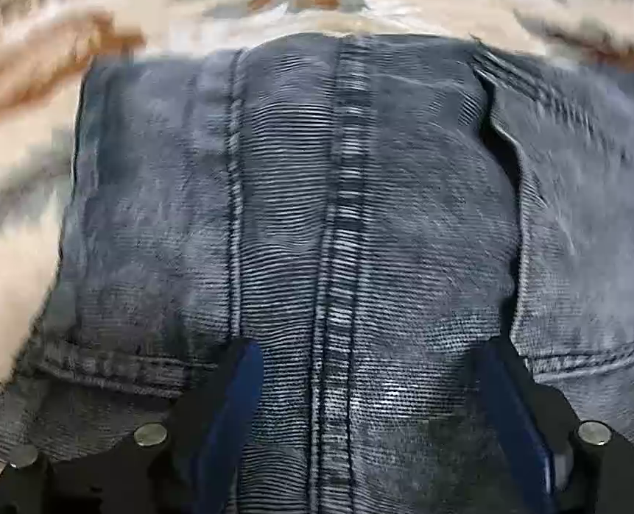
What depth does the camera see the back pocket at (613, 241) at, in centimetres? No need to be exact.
14cm

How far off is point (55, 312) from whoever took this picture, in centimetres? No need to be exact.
12cm

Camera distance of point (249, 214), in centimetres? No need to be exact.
13cm

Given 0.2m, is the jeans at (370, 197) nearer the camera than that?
yes

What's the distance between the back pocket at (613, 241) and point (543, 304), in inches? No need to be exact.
2in

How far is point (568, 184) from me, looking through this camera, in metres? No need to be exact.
0.14m

